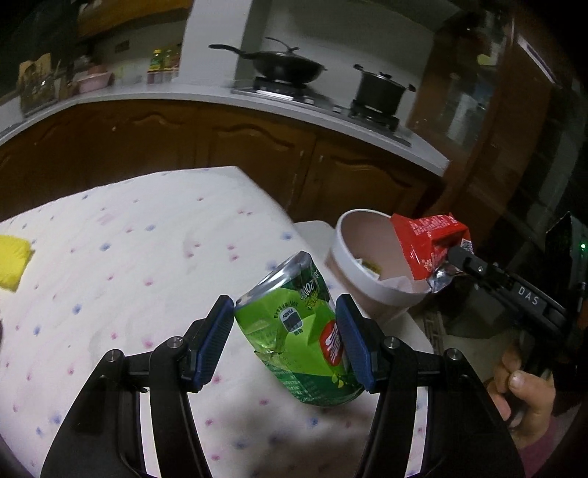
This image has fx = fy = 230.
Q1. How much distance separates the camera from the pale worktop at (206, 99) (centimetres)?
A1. 66.7 centimetres.

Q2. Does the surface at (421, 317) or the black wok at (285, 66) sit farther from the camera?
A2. The surface at (421, 317).

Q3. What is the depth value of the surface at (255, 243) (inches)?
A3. 12.4 inches.

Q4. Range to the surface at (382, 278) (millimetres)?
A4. 480 millimetres.

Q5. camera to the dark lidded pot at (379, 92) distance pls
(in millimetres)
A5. 738 millimetres.

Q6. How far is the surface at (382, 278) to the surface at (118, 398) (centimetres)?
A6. 51.8 centimetres.

